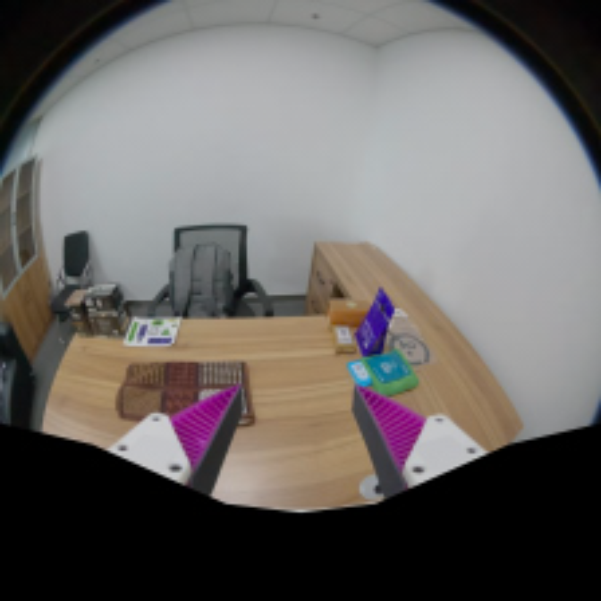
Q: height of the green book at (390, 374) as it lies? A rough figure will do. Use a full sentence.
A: As it sits, the green book at (390, 374) is 31 millimeters tall.
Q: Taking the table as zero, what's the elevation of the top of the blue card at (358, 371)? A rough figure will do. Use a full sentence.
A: The top of the blue card at (358, 371) is 22 millimeters above the table.
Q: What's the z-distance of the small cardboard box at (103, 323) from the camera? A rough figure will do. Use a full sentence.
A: Seen from the camera, the small cardboard box at (103, 323) lies at a depth of 543 millimeters.
